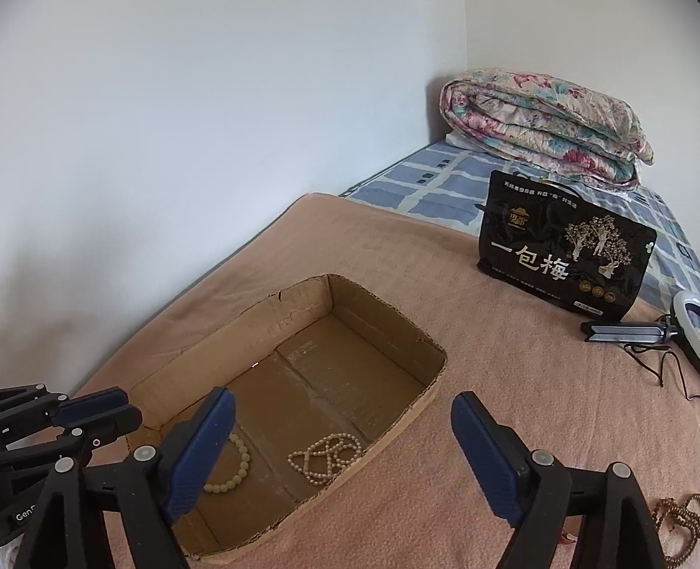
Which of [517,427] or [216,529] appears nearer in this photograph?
[216,529]

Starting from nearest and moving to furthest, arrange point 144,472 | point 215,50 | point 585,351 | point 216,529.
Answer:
point 144,472
point 216,529
point 585,351
point 215,50

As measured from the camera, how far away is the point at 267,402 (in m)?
0.280

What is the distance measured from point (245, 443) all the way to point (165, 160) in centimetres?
36.0

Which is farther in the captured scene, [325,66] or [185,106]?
[325,66]

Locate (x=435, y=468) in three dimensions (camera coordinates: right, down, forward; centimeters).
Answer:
(7.4, 15.4, 22.5)

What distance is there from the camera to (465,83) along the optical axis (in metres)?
0.786

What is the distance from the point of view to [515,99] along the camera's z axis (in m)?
0.749

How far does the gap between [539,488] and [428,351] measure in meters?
0.206

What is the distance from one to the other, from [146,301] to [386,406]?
0.358 m

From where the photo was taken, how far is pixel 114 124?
25.9 centimetres

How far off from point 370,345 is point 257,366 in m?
0.122

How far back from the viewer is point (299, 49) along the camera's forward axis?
440 millimetres

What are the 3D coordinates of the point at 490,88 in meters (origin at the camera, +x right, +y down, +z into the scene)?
(0.436, -0.613, 0.761)

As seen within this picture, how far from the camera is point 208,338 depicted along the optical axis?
27.3cm

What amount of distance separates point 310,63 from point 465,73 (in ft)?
1.966

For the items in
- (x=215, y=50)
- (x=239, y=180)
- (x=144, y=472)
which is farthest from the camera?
(x=239, y=180)

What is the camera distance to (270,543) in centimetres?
17.9

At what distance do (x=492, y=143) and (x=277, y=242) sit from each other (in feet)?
2.624

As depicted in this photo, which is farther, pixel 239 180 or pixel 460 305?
pixel 239 180

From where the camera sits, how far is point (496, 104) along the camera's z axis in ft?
2.611

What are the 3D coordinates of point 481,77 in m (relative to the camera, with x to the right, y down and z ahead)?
(0.414, -0.655, 0.759)

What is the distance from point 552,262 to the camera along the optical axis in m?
0.337
